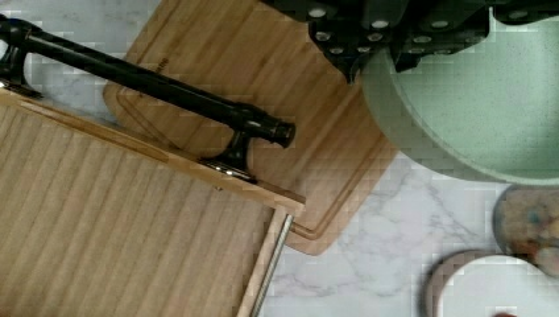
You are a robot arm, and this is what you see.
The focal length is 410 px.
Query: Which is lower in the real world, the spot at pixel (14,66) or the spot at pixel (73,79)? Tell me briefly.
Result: It's the spot at pixel (73,79).
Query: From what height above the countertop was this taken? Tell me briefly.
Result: It's 44.3 centimetres up.
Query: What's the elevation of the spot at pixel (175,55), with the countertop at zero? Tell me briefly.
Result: It's 2.0 centimetres up.
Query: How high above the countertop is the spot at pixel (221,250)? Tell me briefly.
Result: It's 3.2 centimetres up.
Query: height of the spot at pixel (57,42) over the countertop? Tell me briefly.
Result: It's 8.6 centimetres up.
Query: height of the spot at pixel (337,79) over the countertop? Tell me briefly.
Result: It's 2.0 centimetres up.
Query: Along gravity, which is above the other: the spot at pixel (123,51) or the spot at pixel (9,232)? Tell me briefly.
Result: It's the spot at pixel (9,232).
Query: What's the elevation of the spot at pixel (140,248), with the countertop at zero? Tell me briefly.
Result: It's 2.9 centimetres up.
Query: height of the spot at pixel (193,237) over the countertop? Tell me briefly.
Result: It's 3.1 centimetres up.
